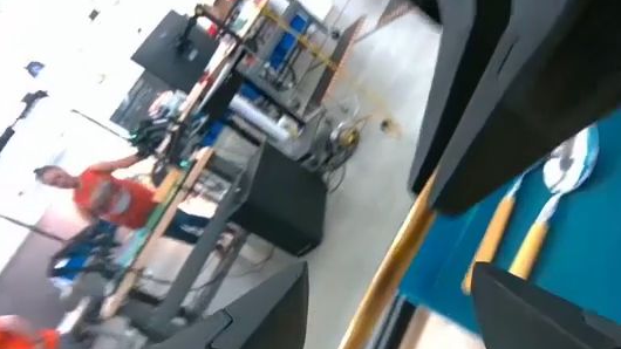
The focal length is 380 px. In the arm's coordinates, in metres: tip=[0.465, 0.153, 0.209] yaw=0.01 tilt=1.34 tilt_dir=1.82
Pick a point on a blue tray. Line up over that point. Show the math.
Blue tray: at (568, 275)
Where the gripper would land: below the image
Gap right in the image ≈ 0.008 m
Gap up in the image ≈ 0.119 m
Image right, in the arm's axes = (cos(yaw), sin(yaw)) = (cos(0.01), sin(0.01)) = (1.000, 0.010)
Image up, in the arm's axes = (-sin(yaw), cos(yaw)) = (-0.010, 1.000)
Move = gap right × image right + gap up × image up = 0.008 × (1.000, 0.010) + 0.119 × (-0.010, 1.000) = (0.007, 0.119) m
New position = tip + move = (0.465, 0.153) + (0.007, 0.119) = (0.472, 0.272) m
Distance to move = √(0.007² + 0.119²) = 0.119 m
Lined up to begin with (within 0.02 m)? 0.119 ≥ 0.02, so no
